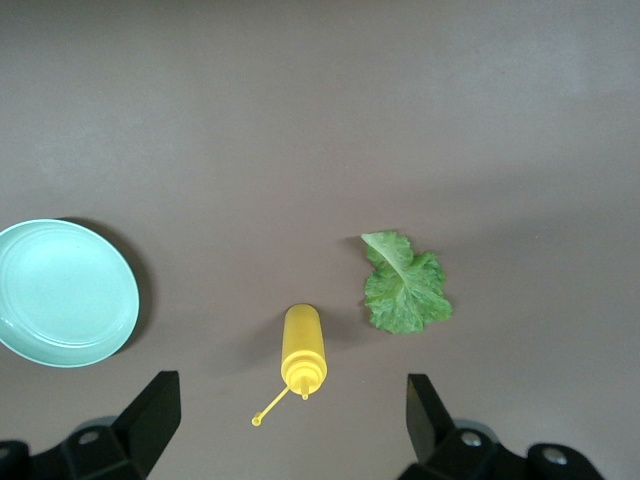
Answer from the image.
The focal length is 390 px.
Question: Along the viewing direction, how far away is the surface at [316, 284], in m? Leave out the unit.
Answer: 0.525

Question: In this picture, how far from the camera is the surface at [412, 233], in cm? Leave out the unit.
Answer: 51.6

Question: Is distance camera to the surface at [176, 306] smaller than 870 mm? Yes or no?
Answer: Yes.

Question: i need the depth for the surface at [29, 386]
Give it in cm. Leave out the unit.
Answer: 53.6

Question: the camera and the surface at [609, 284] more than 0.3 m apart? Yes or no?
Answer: Yes.

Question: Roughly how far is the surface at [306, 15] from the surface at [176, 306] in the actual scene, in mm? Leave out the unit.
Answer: 402

